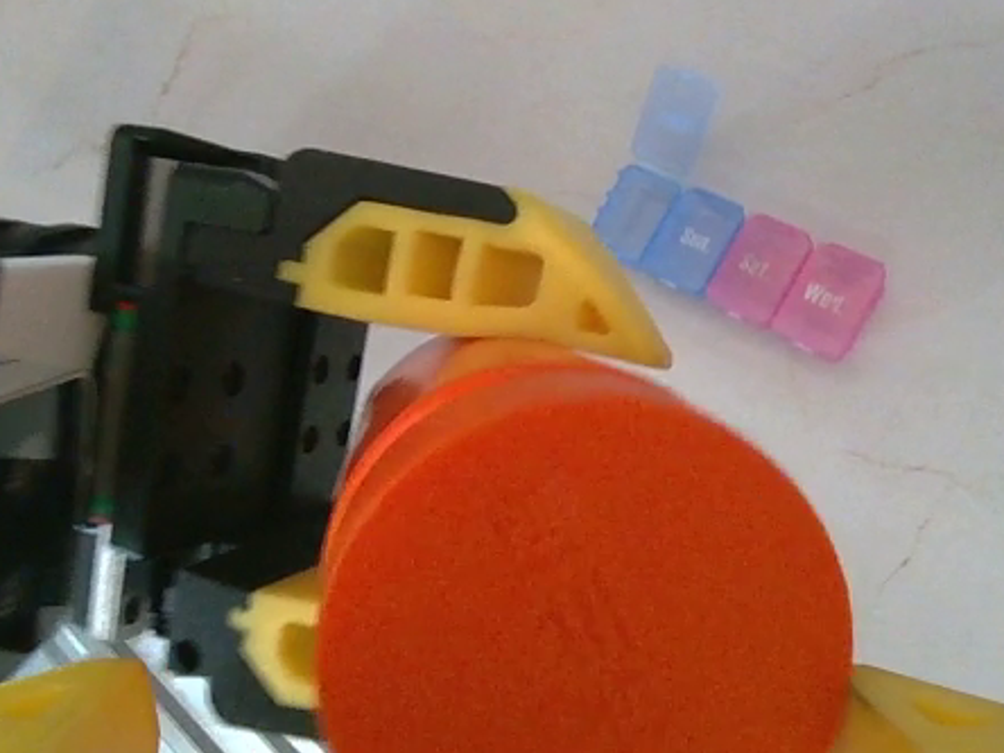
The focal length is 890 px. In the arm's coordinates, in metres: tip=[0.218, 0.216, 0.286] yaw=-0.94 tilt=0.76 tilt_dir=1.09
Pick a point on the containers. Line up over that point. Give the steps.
Containers: pixel (745, 263)
Going straight down, the gripper lands at: (480, 704)
Offset right in the image ≈ 0.006 m
Offset up in the image ≈ 0.130 m
Image right, in the arm's axes = (cos(yaw), sin(yaw)) = (cos(-0.94), sin(-0.94)) = (0.590, -0.808)
Image up, in the arm's axes = (-sin(yaw), cos(yaw)) = (0.808, 0.590)
Move = offset right × image right + offset up × image up = 0.006 × (0.590, -0.808) + 0.130 × (0.808, 0.590) = (0.109, 0.072) m
Goal = tip + move = (0.218, 0.216) + (0.109, 0.072) = (0.327, 0.288) m
Distance to move = √(0.109² + 0.072²) = 0.131 m
Lined up before the move (within 0.02 m)? 0.131 ≥ 0.02, so no
